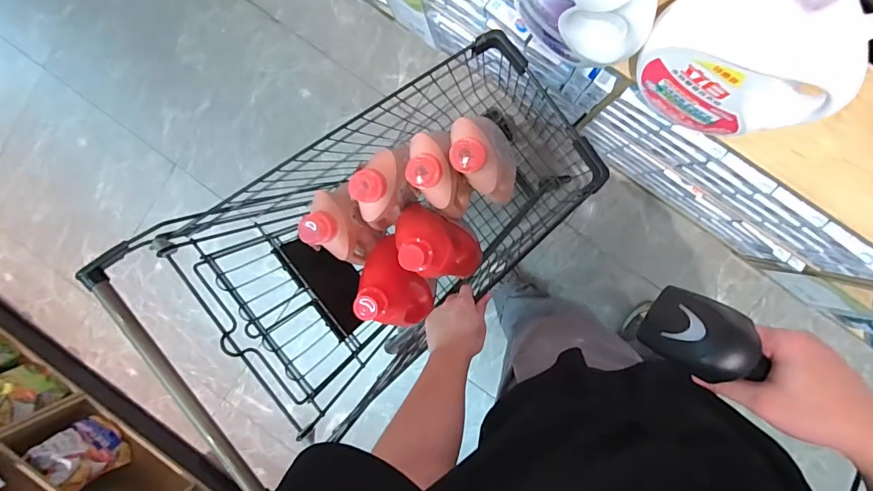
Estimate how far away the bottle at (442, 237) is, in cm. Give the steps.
Edge pixels: (395, 244), (479, 244)
Actual size ≈ 15.8 cm
Apparent size = 479 - 395 = 84 px
Focal length ≈ 460 px
Depth = focal length × actual size / apparent size = 460 × 15.8 / 84 = 86.5 cm
